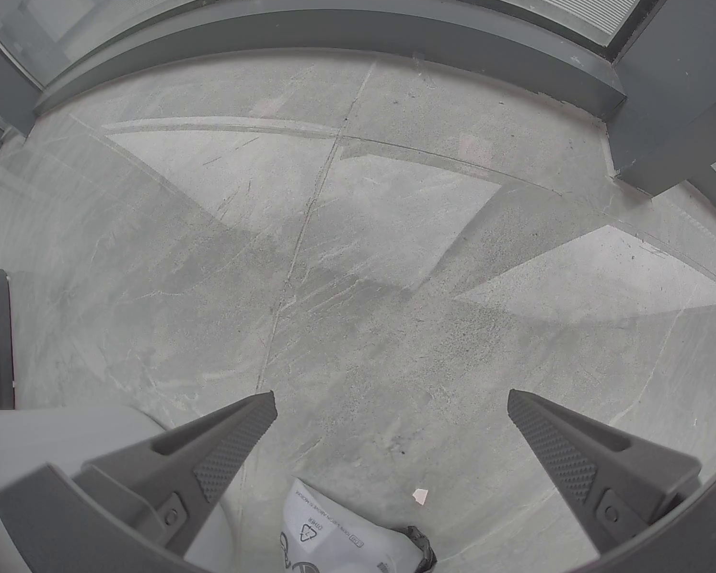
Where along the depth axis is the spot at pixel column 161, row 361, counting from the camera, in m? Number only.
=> 0.169
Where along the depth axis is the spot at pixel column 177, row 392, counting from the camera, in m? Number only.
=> 0.166
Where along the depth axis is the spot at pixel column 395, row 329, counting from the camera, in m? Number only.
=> 0.158
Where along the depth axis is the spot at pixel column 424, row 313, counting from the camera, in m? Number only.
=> 0.157
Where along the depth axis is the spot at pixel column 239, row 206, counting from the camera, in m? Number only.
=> 0.177
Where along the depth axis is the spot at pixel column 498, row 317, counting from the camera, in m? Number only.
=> 0.152
